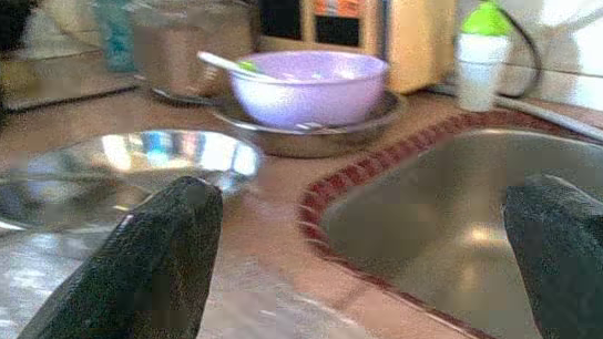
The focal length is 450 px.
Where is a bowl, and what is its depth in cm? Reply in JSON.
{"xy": [318, 88], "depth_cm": 34.3}
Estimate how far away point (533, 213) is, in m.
0.088
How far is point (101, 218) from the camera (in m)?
0.284
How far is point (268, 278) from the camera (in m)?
0.221
